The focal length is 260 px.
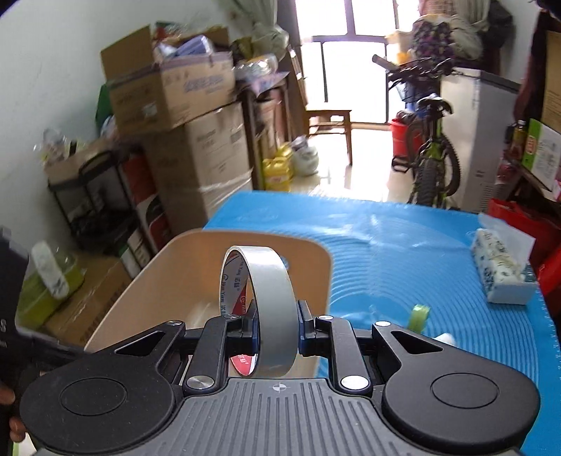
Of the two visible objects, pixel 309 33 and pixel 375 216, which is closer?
pixel 375 216

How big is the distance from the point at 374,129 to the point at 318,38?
1.26 meters

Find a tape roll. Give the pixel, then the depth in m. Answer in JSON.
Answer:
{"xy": [272, 309], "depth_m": 0.106}

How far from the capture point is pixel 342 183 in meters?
1.66

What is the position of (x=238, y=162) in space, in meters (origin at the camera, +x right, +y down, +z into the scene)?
(-0.184, -0.382, 1.130)

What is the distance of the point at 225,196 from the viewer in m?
1.09

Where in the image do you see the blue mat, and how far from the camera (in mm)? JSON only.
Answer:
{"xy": [403, 253], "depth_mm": 416}

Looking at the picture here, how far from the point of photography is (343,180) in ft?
5.56

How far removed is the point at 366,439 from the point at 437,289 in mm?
380

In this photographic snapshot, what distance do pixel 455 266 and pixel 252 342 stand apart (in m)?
0.42

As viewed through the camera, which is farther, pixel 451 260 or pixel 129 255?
pixel 129 255

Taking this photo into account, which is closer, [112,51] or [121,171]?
[112,51]

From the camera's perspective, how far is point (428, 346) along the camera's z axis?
7.0cm

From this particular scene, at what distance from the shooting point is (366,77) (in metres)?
2.39

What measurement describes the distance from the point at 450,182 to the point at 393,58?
185.1cm

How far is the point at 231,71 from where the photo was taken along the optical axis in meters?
0.94

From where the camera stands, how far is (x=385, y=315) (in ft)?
1.07

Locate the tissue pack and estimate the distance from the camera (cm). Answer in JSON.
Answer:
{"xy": [501, 270], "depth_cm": 28.2}

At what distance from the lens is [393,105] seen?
8.140ft

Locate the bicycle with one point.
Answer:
(431, 154)

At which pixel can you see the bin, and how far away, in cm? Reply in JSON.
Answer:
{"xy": [316, 256], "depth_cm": 27.8}

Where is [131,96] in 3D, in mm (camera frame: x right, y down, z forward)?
(-484, -496, 655)
